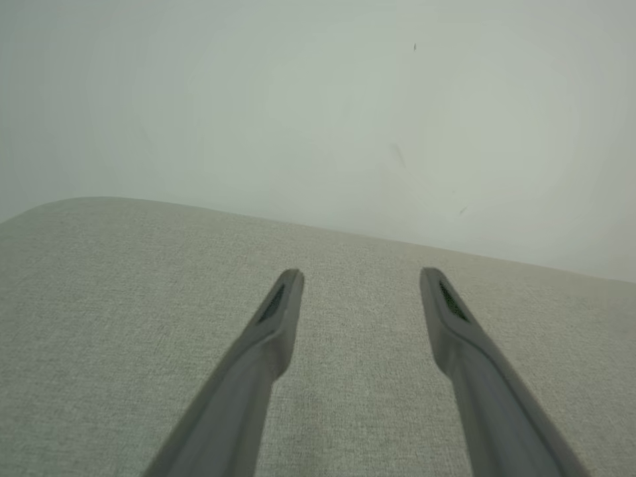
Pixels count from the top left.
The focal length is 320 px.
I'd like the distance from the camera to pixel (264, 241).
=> about 36.6 cm
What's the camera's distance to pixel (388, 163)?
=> about 59.1 cm
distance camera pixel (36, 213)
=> about 37.5 cm
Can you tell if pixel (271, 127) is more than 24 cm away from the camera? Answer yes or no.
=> yes
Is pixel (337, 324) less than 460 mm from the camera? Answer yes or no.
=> yes
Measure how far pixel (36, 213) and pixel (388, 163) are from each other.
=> about 49.9 cm
